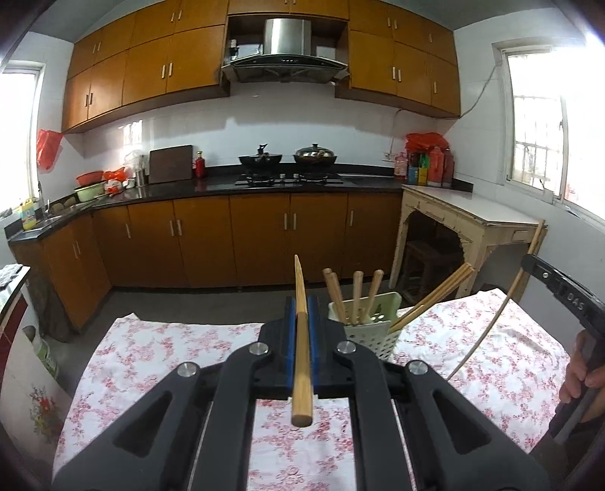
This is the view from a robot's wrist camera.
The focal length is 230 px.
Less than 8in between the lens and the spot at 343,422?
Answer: No
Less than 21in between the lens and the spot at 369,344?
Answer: Yes
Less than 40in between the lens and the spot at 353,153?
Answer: No
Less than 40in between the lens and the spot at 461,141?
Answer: No
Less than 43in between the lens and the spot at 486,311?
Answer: Yes
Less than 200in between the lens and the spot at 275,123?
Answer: Yes
